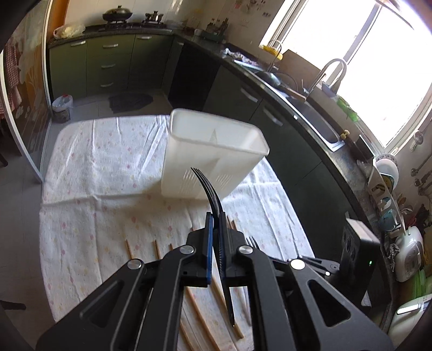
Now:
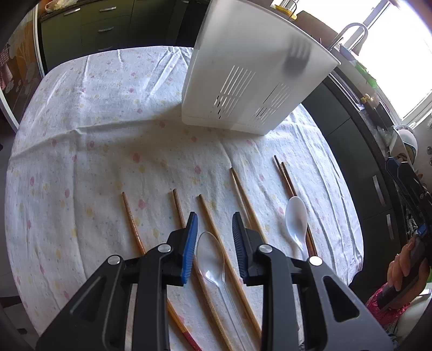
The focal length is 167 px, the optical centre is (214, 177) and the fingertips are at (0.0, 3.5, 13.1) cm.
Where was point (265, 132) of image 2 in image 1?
[221, 199]
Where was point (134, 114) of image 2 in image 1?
[131, 188]
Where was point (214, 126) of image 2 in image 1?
[184, 197]
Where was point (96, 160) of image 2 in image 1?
[109, 218]
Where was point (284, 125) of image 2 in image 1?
[241, 188]
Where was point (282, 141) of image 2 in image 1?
[236, 203]
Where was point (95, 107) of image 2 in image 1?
[104, 178]
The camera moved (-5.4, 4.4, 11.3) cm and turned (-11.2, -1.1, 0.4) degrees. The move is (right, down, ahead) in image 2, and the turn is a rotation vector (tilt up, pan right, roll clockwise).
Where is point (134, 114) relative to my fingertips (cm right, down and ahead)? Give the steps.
In image 1: (131, 188)
Lens distortion: too large to triangulate
Depth by eye ~ 18.1 cm
Right of the camera ~ -10.1 cm
Down from the camera ~ -7.9 cm
Offset = (right, down, depth) - fingertips = (-10.1, -7.9, 18.1) - (0.0, 3.5, 13.1) = (-10.1, -11.4, 5.0) cm
Would the fingertips close on that exact spot? no
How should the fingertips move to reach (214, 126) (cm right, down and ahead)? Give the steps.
In image 1: (184, 197)
Lens distortion: too large to triangulate
Depth by eye ~ 20.9 cm
Right of the camera = (x - centre x) * depth / focal length = (214 - 214) * 20.9 / 167 = 0.0 cm
Down from the camera = (y - centre y) * depth / focal length = (126 - 177) * 20.9 / 167 = -6.4 cm
Offset = (right, down, depth) - fingertips = (0.0, -6.4, 20.9) - (0.0, 3.5, 13.1) = (0.0, -9.9, 7.8) cm
Would the fingertips close on that exact spot? no
